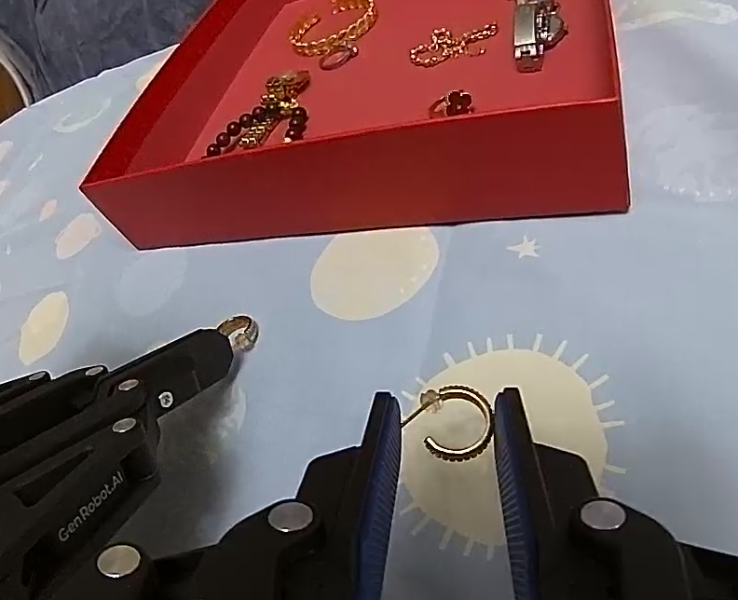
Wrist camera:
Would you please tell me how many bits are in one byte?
Eight bits.

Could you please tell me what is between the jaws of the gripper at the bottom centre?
A gold-coloured hoop earring.

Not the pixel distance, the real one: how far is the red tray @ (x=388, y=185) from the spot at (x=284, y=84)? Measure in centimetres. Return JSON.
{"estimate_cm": 13.6}

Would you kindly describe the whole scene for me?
Black gripper jaws reach over a light blue cloth printed with pale shapes, with a small piece of hoop jewellery between them. Another black gripper at the left is near a similar small piece. Behind them, an open red box contains several pieces of jewellery and what looks like a metal-banded watch.

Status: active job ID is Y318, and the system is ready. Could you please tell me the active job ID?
The active job ID is Y318.

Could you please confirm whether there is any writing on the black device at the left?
Yes, there is.

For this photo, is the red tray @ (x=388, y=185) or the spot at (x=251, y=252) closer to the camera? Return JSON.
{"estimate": "red tray @ (x=388, y=185)"}

